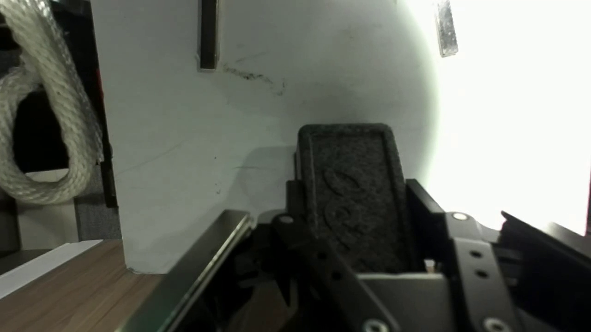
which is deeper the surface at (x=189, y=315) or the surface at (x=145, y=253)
The farther one is the surface at (x=145, y=253).
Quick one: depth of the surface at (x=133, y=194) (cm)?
Roughly 23.2 centimetres.
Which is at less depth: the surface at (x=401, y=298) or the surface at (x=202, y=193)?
It's the surface at (x=401, y=298).
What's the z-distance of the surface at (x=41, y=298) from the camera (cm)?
79.4 centimetres, roughly.
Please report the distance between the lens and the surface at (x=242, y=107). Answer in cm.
It's roughly 21.7 centimetres from the lens.
